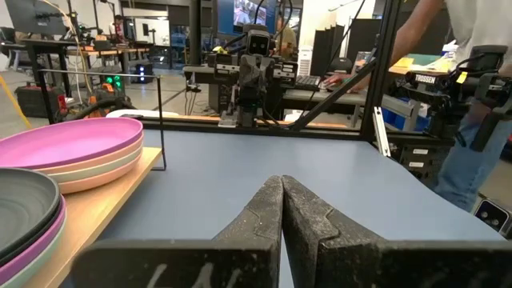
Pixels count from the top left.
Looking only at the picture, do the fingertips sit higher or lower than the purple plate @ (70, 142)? Lower
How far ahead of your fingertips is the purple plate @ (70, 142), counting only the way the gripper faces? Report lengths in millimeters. 300 mm
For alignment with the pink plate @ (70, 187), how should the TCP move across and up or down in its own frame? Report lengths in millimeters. Left 235 mm and down 96 mm
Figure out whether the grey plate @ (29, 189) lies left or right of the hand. Left
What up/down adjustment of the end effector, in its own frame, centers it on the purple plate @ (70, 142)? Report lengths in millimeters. Down 83 mm
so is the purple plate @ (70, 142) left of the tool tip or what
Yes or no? Yes
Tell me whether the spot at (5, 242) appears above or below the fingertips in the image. Below
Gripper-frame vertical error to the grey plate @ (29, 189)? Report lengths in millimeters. Down 67 mm
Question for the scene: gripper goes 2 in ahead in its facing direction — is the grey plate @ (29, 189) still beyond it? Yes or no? Yes
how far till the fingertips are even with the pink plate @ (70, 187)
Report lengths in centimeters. 17.3 cm
